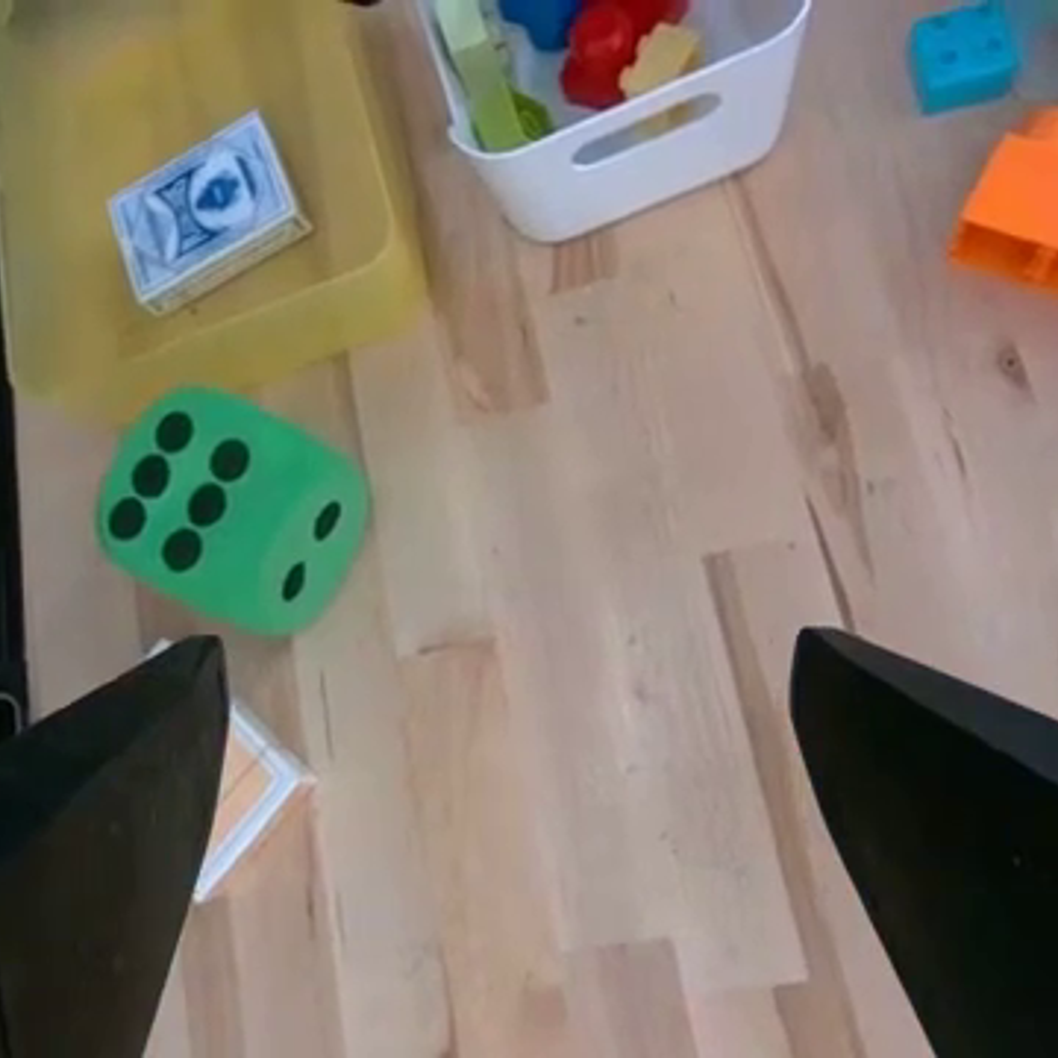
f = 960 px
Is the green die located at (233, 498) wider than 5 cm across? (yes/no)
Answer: yes
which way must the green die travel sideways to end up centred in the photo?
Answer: right
